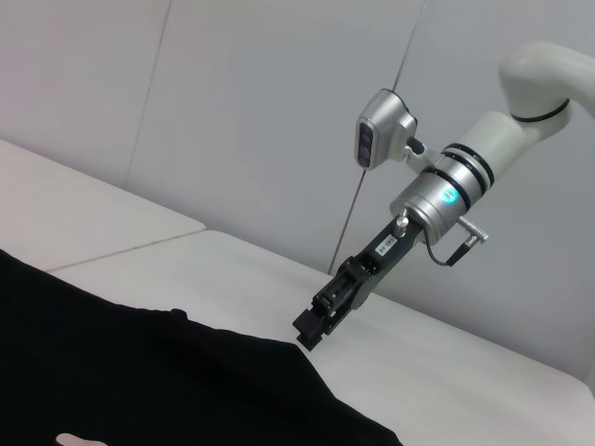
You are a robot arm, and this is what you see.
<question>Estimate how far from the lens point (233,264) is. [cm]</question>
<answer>~79.9 cm</answer>
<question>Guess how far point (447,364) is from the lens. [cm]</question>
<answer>~71.1 cm</answer>
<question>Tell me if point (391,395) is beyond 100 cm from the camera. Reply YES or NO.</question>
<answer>NO</answer>
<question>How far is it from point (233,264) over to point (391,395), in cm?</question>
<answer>~30.7 cm</answer>
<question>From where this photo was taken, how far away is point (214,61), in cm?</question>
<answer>~92.5 cm</answer>
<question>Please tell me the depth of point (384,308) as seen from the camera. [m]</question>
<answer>~0.835 m</answer>
